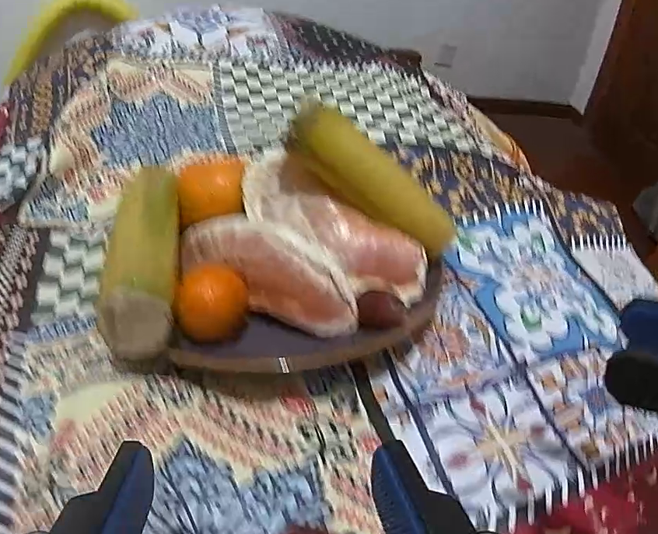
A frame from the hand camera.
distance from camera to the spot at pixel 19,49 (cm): 104.9
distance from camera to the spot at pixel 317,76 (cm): 52.3
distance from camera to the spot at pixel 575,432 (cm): 20.9
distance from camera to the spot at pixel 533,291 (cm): 28.8
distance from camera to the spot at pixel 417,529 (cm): 8.0
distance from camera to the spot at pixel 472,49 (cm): 170.2
